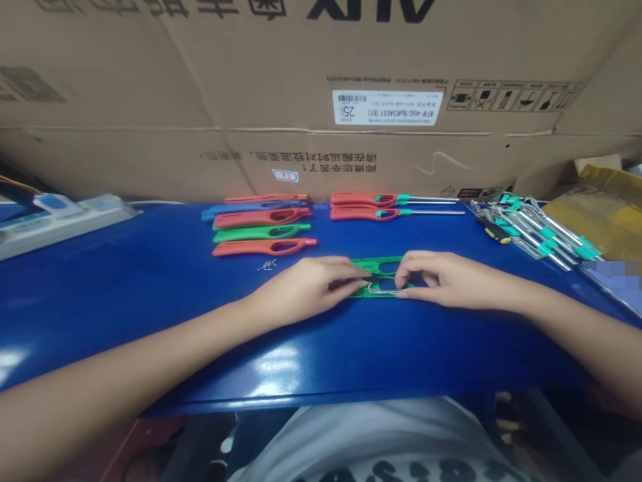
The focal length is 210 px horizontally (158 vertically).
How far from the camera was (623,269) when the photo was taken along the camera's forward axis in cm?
22.0

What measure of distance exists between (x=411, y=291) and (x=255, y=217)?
0.294 meters

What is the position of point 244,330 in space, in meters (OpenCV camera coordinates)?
(-0.065, 0.105, 0.211)

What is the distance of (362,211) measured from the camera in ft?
1.301

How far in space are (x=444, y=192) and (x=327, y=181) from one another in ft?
0.782

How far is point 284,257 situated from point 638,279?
50.5 cm

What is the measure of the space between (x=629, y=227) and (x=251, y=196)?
2.062 feet

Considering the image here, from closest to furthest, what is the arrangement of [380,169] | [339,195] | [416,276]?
[416,276], [380,169], [339,195]

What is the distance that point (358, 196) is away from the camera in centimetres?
40.8

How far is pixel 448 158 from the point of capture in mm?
328

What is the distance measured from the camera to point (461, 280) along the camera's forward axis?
0.194m

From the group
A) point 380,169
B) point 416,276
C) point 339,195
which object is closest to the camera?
point 416,276

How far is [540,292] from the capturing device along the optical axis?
16.5 cm

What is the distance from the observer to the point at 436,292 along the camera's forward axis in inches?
8.30

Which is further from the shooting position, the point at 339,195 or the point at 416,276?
the point at 339,195

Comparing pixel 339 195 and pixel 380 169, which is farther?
pixel 339 195

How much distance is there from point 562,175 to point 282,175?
551 millimetres

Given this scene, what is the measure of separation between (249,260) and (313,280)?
0.538 feet

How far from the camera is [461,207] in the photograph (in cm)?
40.1

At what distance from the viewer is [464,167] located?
33.8 centimetres

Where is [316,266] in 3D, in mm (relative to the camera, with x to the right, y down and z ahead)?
(-3, 34, 227)

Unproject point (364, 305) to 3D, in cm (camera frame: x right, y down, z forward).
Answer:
(5.5, 10.5, 25.9)
